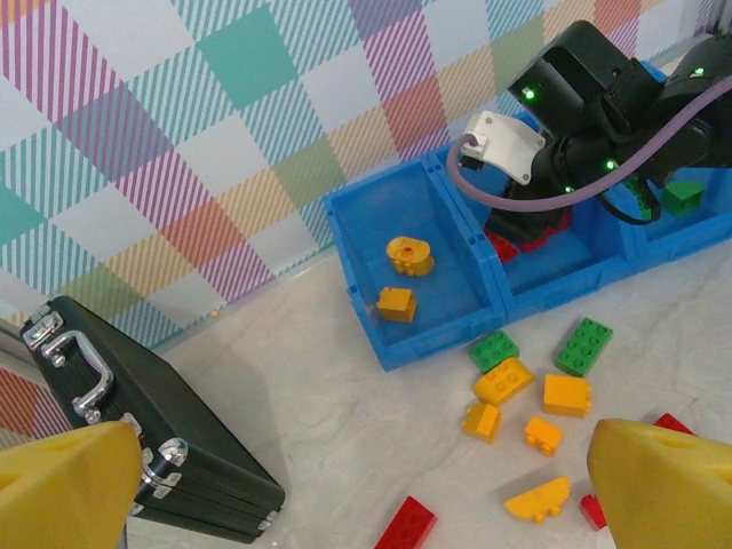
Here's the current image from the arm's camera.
Question: Would a gripper nudging the black latched case at 204,485 straight to the image's vertical midline push it left or right?
Answer: right

Question: Which edge of the photo, left or right, is the black latched case at 204,485 farther from?
Answer: right

